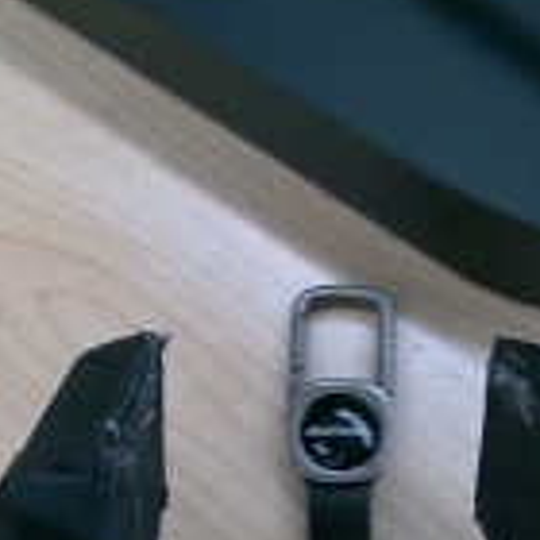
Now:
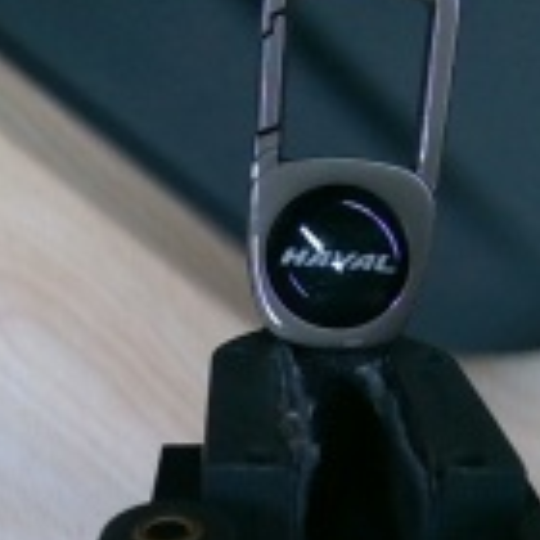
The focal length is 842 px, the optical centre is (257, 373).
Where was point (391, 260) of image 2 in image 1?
moved
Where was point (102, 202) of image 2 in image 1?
[178, 162]
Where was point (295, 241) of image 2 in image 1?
moved
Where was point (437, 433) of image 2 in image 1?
on the gripper
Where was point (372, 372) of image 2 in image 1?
on the gripper
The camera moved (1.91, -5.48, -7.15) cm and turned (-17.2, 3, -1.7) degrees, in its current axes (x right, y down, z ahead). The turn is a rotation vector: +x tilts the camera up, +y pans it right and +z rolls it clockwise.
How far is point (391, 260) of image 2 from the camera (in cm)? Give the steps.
Same point in image 1: it moved, so can't triangulate
Depth by eye ≈ 9.0 cm
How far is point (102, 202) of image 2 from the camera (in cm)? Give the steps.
Same point in image 1: (178, 162)
Lens distortion: small
With the camera's turn undone = (178, 162) rotated by (17.2, -3, 1.7) degrees = (130, -144)
Parallax in y = -144 - 202 = -346 px
Pixels from centre = -144 - 373 = -517 px
Depth = (focal length * move down - pixels from centre * move ahead) / parallax = (842 * (-5.48) - (-517) * (-7.15)) / (-346) = (-4614.16 - 3696.55) / (-346) = -8310.71 / (-346) = 24.0 cm
